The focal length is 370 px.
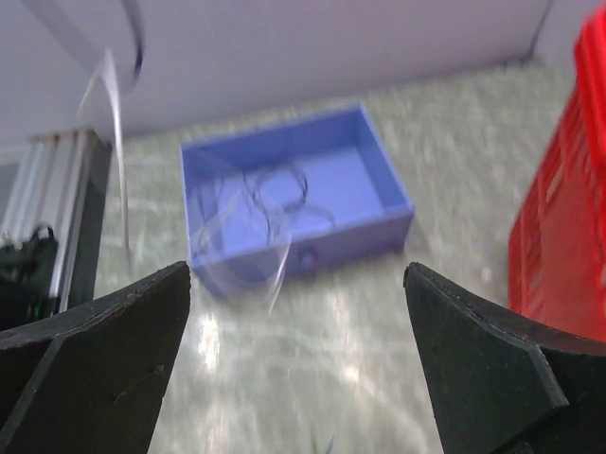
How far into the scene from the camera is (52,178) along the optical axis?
0.523 meters

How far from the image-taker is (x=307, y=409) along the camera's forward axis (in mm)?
342

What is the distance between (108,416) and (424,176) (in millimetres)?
453

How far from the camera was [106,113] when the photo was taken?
55.3 centimetres

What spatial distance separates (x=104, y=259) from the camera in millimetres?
446

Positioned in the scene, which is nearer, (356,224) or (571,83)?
(356,224)

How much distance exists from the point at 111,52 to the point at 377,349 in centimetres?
49.3

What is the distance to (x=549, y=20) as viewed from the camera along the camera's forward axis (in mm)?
572

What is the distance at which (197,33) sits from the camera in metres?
0.485

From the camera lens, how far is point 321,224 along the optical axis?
446 millimetres

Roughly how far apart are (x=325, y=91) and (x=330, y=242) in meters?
0.319

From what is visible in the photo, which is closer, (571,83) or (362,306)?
(362,306)

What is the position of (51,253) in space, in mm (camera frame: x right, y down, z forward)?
(-313, 34, 446)

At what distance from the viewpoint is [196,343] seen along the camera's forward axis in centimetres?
38.3

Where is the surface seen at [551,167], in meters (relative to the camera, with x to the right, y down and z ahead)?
(0.193, -0.046, 0.295)

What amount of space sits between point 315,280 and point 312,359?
0.280ft

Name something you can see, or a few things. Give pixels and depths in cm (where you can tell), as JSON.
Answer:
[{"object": "tray", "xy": [214, 160], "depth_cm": 47.0}, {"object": "blurred pale cable", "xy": [117, 143]}]

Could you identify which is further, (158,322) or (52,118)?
(52,118)
